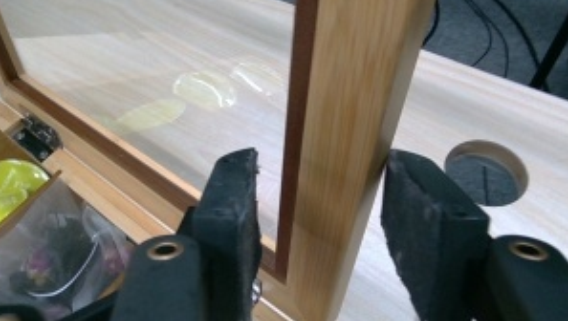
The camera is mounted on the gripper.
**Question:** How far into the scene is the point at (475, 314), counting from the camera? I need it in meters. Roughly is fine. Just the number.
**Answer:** 0.07

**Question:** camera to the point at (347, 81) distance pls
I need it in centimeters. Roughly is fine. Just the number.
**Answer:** 7

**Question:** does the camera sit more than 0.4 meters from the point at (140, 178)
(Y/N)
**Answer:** N

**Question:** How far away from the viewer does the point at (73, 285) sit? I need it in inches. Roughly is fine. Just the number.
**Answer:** 7

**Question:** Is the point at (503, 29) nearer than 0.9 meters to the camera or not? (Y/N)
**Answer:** N

